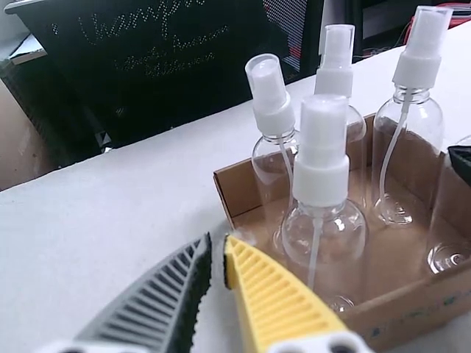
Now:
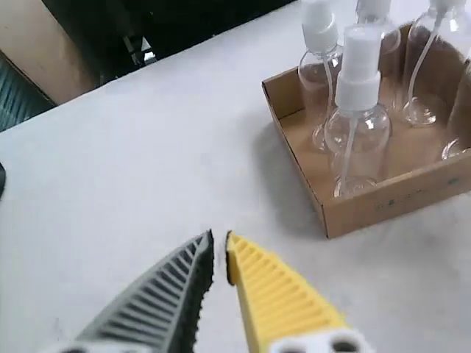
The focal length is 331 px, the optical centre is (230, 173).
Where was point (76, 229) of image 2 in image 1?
out of view
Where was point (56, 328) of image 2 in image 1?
out of view
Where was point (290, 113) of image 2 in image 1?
[245, 211]
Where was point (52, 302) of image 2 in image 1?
out of view
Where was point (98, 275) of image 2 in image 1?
out of view
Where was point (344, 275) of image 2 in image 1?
out of view
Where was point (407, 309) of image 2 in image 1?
out of view
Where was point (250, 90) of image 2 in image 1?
[203, 184]
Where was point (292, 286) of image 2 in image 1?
on the gripper
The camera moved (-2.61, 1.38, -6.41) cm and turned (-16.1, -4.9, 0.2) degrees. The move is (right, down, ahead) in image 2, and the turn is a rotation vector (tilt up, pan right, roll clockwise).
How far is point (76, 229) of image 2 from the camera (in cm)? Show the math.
Match in image 1: out of view, so can't triangulate
Depth ≈ 41.3 cm
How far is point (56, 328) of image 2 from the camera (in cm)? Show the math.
Match in image 1: out of view, so can't triangulate
Depth ≈ 34.6 cm
